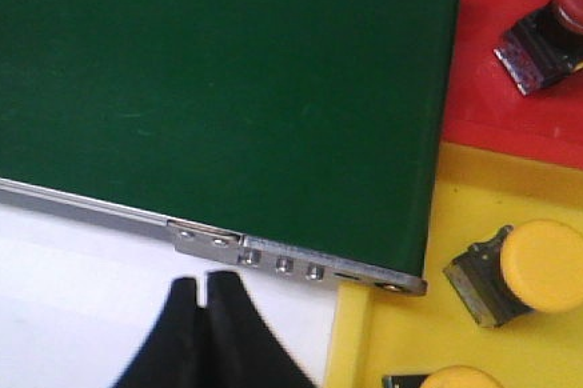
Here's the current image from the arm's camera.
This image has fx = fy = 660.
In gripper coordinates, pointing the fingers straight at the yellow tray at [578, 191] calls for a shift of 188 millimeters to the right and 69 millimeters down.
